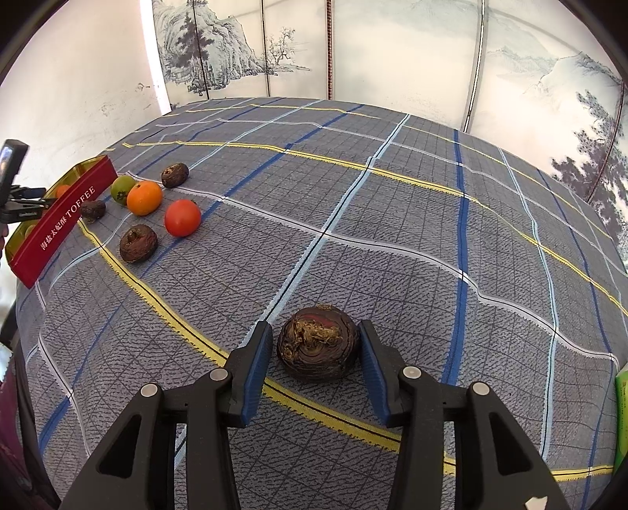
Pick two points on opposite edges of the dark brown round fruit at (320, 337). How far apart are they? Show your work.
True span: about 3.7 cm
Opposite edges: (310, 382), (328, 305)
Apparent span = sqrt((328 - 310)^2 + (382 - 305)^2) = 79 px
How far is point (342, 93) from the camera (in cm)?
70.4
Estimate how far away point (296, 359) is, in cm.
10.0
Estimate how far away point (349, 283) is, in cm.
14.7
